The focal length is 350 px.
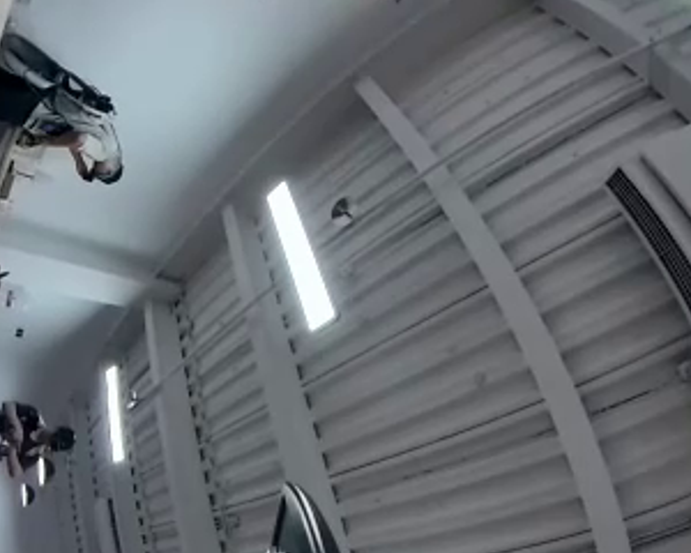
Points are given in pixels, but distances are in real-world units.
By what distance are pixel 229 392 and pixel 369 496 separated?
1.828 metres

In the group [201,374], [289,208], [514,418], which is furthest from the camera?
[201,374]

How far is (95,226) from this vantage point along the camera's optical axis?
127.91 inches

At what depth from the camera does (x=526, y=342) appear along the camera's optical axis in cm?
177.4

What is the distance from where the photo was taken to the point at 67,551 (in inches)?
131.59

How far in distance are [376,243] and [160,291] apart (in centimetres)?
282.4

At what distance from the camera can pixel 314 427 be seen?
2.557 meters

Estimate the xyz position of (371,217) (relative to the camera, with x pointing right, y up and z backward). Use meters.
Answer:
(0.216, 0.483, -2.956)

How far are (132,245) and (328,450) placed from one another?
10.282ft

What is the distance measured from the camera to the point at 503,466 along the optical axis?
176.9 cm

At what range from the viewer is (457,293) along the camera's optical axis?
233.6 cm

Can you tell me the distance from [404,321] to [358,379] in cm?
54.6

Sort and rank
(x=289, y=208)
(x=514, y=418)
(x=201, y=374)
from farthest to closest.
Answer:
(x=201, y=374), (x=289, y=208), (x=514, y=418)

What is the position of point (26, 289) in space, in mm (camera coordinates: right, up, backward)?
(-3533, 119, -3070)

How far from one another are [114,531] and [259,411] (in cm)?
323.6

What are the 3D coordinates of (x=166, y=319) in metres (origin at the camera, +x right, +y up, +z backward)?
(-2.257, -0.447, -4.083)

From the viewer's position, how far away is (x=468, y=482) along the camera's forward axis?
1827 mm

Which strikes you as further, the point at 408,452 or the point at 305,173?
the point at 305,173

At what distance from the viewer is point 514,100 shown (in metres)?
2.632

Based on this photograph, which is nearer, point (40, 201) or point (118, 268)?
point (40, 201)

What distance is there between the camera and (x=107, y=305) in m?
4.047

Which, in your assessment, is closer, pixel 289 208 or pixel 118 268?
pixel 289 208

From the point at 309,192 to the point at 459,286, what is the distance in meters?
1.805
